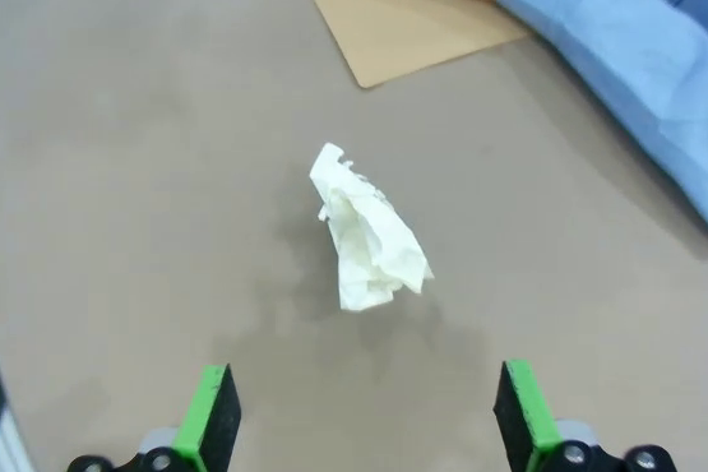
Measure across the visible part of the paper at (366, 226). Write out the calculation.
Physical span ≈ 8.1 cm
Endpoints: (347, 162), (389, 300)
Span in the image = sqrt((389 - 347)^2 + (300 - 162)^2) = 144 px
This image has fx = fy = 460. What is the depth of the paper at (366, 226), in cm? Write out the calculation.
Depth = focal length * physical span / span in the image = 460 * 8.1 / 144 = 25.9 cm
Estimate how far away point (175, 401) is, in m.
0.25
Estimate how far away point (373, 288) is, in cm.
25.2
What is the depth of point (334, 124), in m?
0.28
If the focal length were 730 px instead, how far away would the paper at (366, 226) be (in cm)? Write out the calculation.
Depth = focal length * physical span / span in the image = 730 * 8.1 / 144 = 41.1 cm
